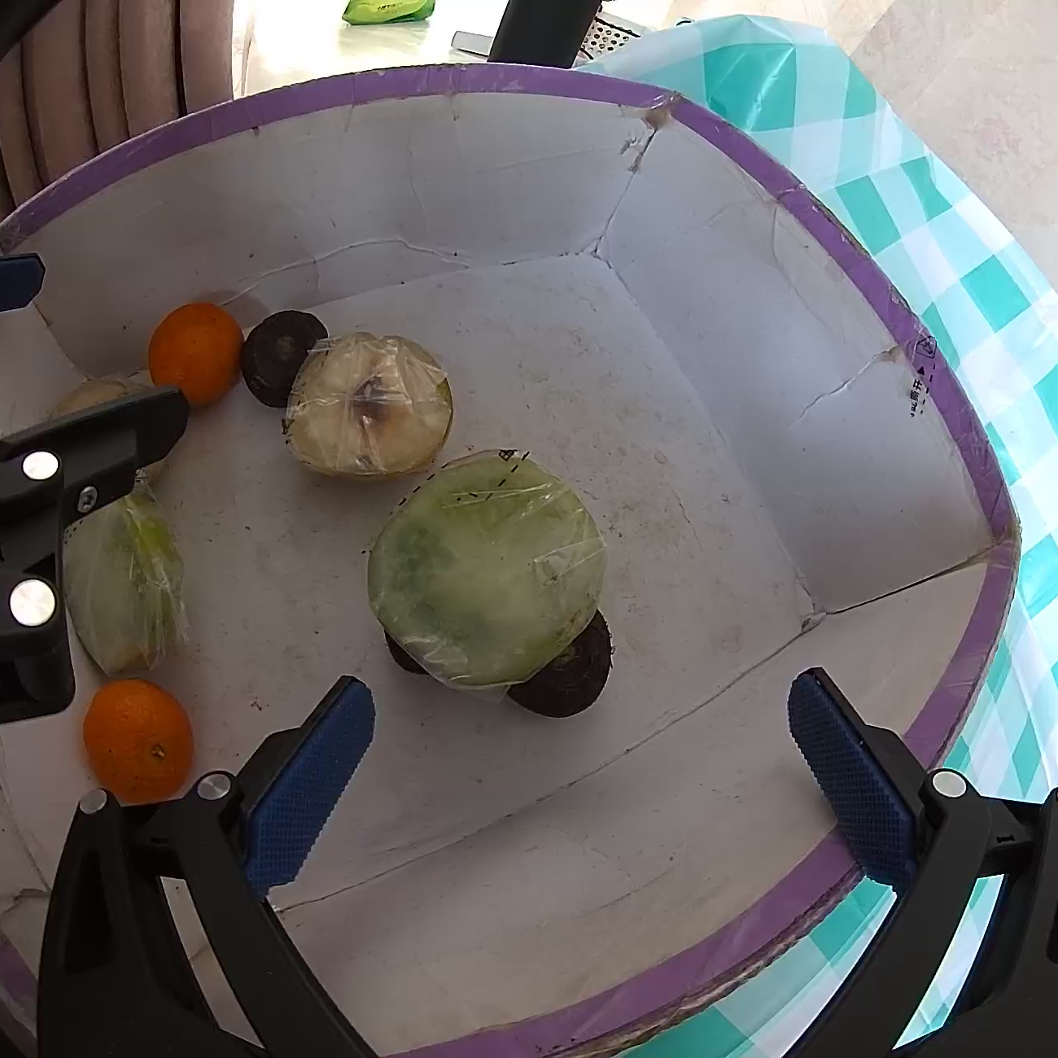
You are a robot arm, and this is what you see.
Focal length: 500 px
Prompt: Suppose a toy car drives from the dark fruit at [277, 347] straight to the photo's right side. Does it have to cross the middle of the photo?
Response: Yes

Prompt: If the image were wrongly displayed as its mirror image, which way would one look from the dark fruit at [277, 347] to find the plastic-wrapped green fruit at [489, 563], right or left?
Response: Left

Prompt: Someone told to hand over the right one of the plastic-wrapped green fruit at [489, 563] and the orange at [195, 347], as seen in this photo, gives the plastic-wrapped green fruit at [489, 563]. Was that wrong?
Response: No

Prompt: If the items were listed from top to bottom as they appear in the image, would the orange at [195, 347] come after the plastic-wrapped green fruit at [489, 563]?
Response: No

